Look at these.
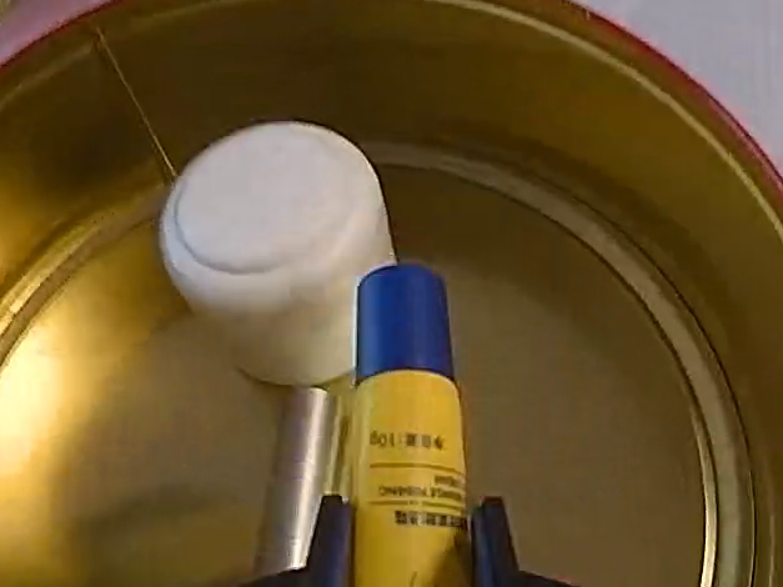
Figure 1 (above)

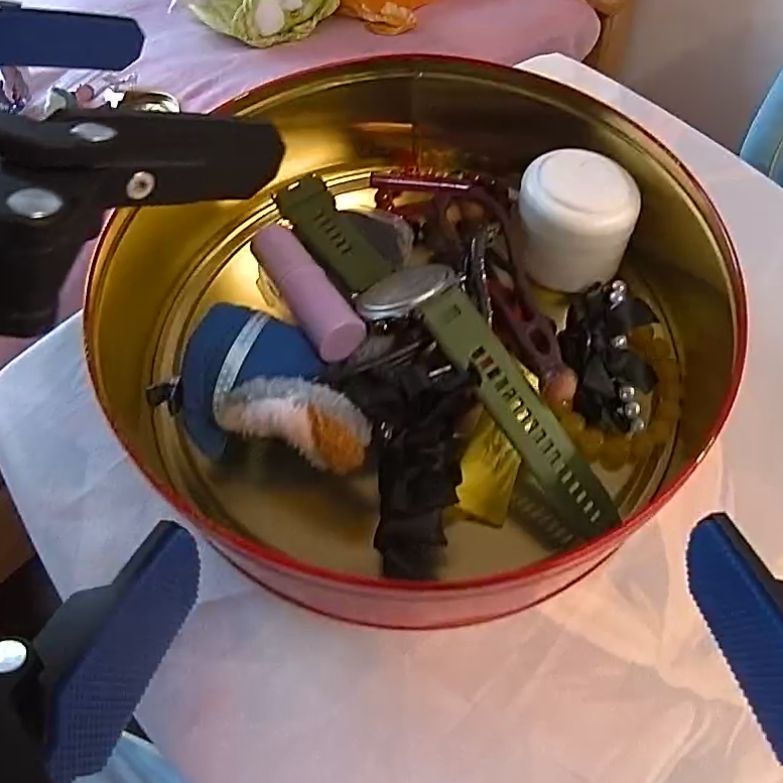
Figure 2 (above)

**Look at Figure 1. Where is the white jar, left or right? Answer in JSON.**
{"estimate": "left"}

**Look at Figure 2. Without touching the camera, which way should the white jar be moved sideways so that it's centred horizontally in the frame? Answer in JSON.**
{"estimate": "left"}

